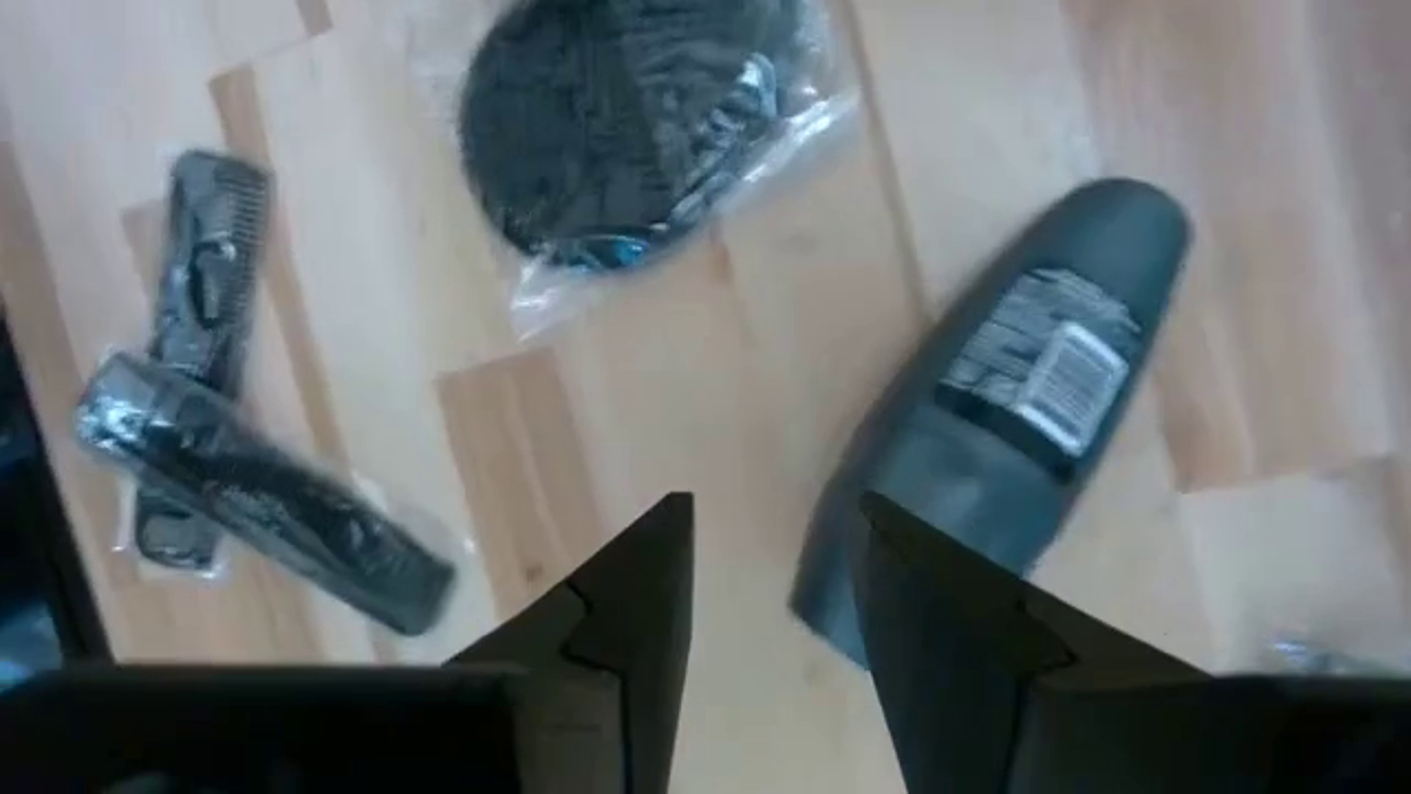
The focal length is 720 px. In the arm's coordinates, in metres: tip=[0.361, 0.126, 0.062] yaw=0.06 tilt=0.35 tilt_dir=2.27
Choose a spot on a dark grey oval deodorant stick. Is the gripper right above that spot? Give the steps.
Dark grey oval deodorant stick: at (982, 440)
Spot straight below the gripper: (809, 451)
Gap right in the image ≈ 0.035 m
Gap up in the image ≈ 0.009 m
Image right, in the arm's axes = (cos(yaw), sin(yaw)) = (cos(0.06), sin(0.06)) = (0.998, 0.060)
Image up, in the arm's axes = (-sin(yaw), cos(yaw)) = (-0.060, 0.998)
Move = gap right × image right + gap up × image up = 0.035 × (0.998, 0.060) + 0.009 × (-0.060, 0.998) = (0.034, 0.011) m
Target = tip + move = (0.361, 0.126) + (0.034, 0.011) = (0.395, 0.137) m
Length of the move = √(0.034² + 0.011²) = 0.036 m
Lined up (within 0.02 m)? 0.036 ≥ 0.02, so no
